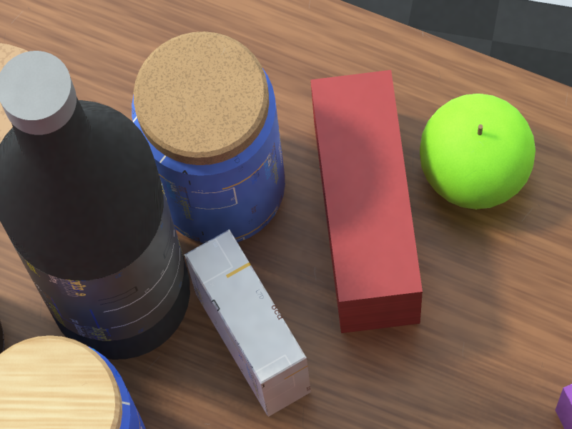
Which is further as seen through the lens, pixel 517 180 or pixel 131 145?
pixel 517 180

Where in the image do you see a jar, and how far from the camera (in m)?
(211, 134), 1.020 m

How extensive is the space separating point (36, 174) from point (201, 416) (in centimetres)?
24.7

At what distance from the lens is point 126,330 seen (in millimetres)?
1081

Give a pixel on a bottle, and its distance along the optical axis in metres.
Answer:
[88,213], 0.936 metres

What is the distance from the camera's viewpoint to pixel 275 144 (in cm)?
107.0

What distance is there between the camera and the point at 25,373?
1.013 m

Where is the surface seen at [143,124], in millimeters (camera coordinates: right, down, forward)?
(-69, -43, 1024)

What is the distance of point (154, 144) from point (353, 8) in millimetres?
207

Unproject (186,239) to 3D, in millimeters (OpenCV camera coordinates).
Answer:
(-54, 14, 1152)

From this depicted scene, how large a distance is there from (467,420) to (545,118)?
0.571 feet

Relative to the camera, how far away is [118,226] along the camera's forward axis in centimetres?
95.1

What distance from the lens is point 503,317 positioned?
3.711 feet

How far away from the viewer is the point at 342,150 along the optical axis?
1098mm

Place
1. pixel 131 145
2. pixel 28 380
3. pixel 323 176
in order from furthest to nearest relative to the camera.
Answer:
pixel 323 176 → pixel 28 380 → pixel 131 145

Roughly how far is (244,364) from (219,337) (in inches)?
2.15

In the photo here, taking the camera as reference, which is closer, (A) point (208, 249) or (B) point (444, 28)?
(A) point (208, 249)

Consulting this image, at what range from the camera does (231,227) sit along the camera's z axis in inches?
44.03

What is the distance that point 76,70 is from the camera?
1.185m
